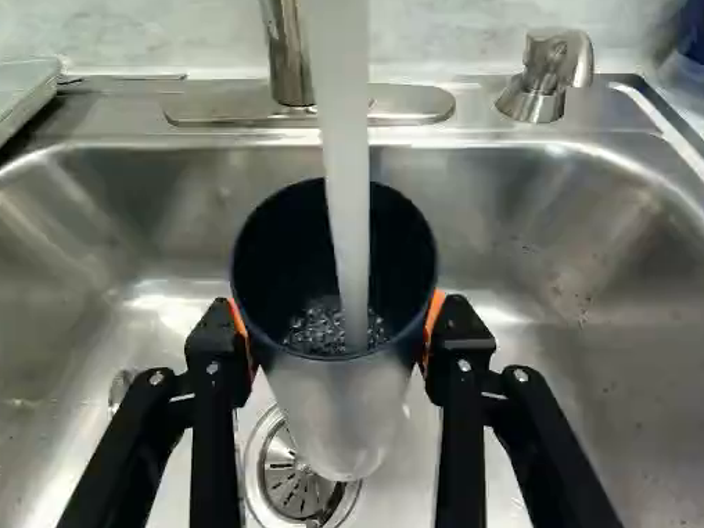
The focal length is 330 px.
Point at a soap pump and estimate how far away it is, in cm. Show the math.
Location: (545, 79)
Opposite edges: (528, 122), (572, 30)
Span in the image = √((572 − 528)² + (122 − 30)²) = 102 px
Physical span ≈ 7.6 cm
Depth = focal length × physical span / span in the image = 330 × 7.6 / 102 = 24.6 cm
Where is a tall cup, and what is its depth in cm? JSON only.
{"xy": [326, 410], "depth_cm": 11.6}
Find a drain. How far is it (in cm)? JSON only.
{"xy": [293, 482], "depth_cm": 30.6}
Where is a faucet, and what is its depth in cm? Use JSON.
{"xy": [284, 29], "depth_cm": 22.1}
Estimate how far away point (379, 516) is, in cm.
28.1
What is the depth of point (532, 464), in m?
0.099
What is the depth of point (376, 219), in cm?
14.3
